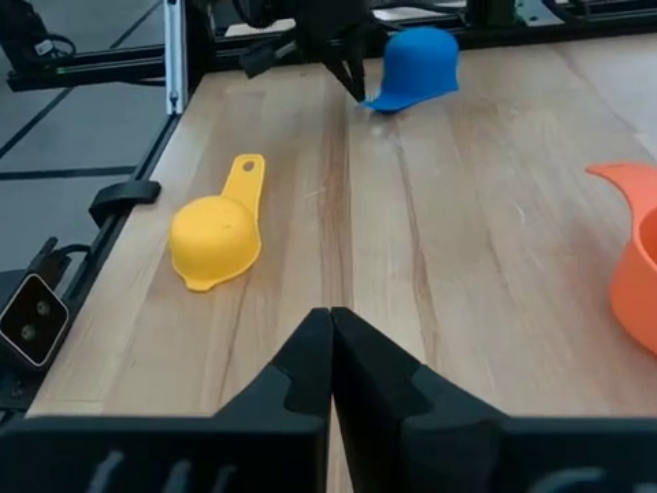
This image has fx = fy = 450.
Q: If the gripper pulled the yellow cup sideways toward itself, which way would the yellow cup slide, right or left, from the camera's view?
A: right
Q: If you push the yellow cup toward the centre of the photo, on which side of it are you, left or right?
A: left
